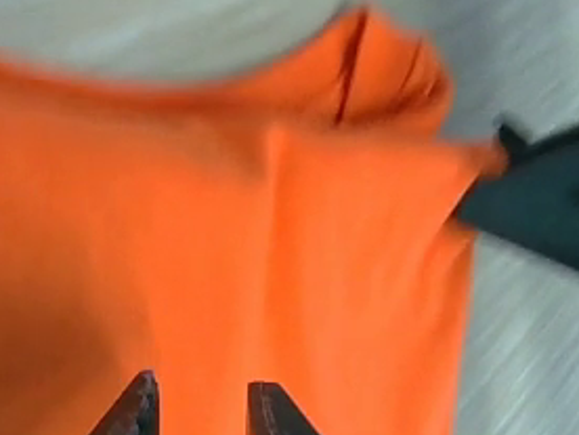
Q: Checking: how far is point (359, 85) from my camera right now (m)?
A: about 0.269 metres
Q: Is the orange cloth seen at (76, 261) farther from the camera than point (191, 129), or is it the other way around?
A: point (191, 129)
Q: Is point (563, 427) or point (118, 356) the nearer one?
A: point (118, 356)
Q: Tell me the distance between the camera and point (345, 341). Use m.
A: about 0.251 metres
Q: Tell me how far into the scene point (489, 431) sits, measured from the camera. Use m.
A: about 0.391 metres
